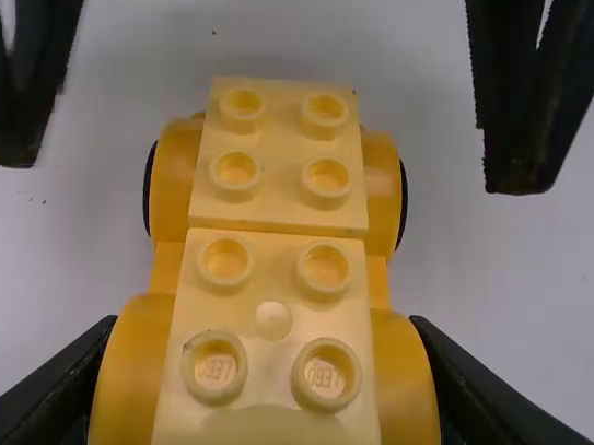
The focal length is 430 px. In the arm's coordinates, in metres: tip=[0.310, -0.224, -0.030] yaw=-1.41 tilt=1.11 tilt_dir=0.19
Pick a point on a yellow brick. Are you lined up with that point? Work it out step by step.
Yellow brick: pixel (241, 385)
Where the gripper would land if it went straight down: (258, 341)
Gap right in the image: about -0.001 m
Gap up in the image: about -0.016 m
Image right, in the arm's axes = (cos(yaw), sin(yaw)) = (cos(-1.41), sin(-1.41)) = (0.160, -0.987)
Image up, in the arm's axes = (-sin(yaw), cos(yaw)) = (0.987, 0.160)
Move = gap right * image right + gap up * image up = -0.001 * (0.160, -0.987) + (-0.016) * (0.987, 0.160) = (-0.016, -0.002) m
Target = tip + move = (0.310, -0.224) + (-0.016, -0.002) = (0.294, -0.226) m
Length of the move = sqrt((-0.016)^2 + (-0.002)^2) = 0.016 m
Lined up (within 0.02 m)? 0.016 < 0.02, so yes
